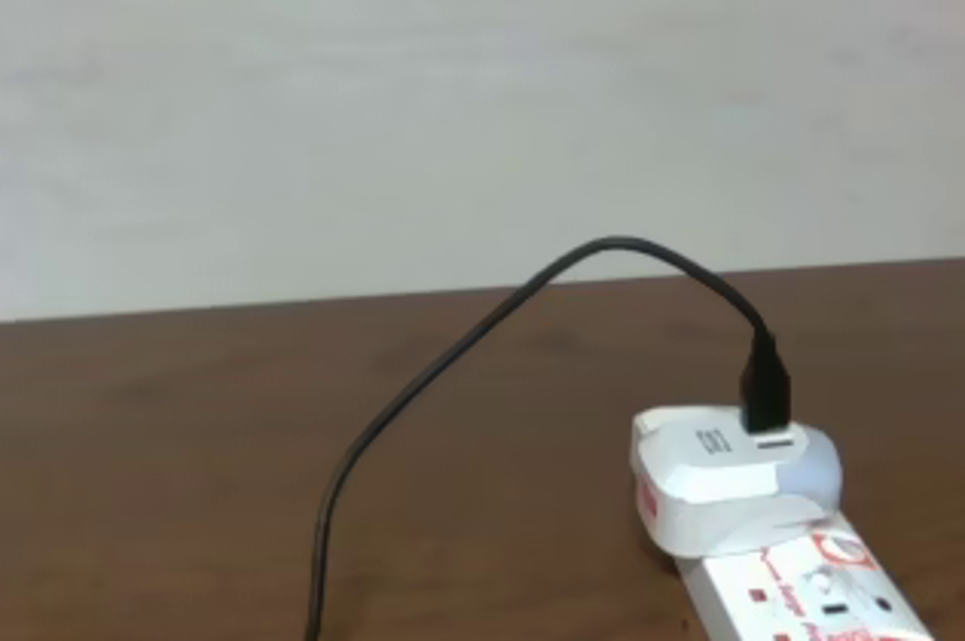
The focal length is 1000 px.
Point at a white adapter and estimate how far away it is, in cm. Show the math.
Pixel: (737, 486)
Opposite edges: (636, 482), (841, 482)
Span in the image = 841 - 636 = 205 px
True span ≈ 7.0 cm
Distance from the camera = focal length · true span / span in the image = 1000 · 7.0 / 205 = 34.1 cm
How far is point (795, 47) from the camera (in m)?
0.571
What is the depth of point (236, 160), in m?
0.568
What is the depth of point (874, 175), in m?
0.616
